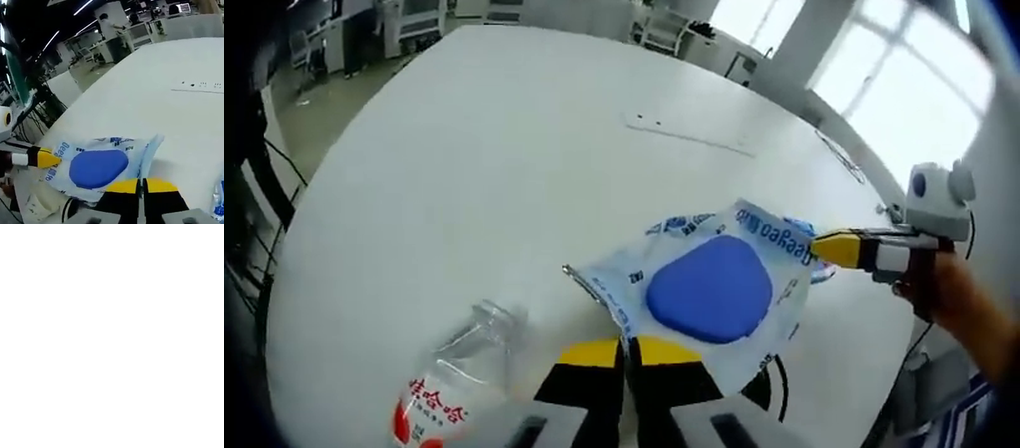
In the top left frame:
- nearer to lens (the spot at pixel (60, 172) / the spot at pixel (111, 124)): the spot at pixel (60, 172)
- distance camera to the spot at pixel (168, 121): 26.3 centimeters
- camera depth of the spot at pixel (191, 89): 29.9 centimeters
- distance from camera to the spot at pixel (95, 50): 421.9 centimeters
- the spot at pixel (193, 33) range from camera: 70.9 centimeters
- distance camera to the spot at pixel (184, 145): 20.2 centimeters
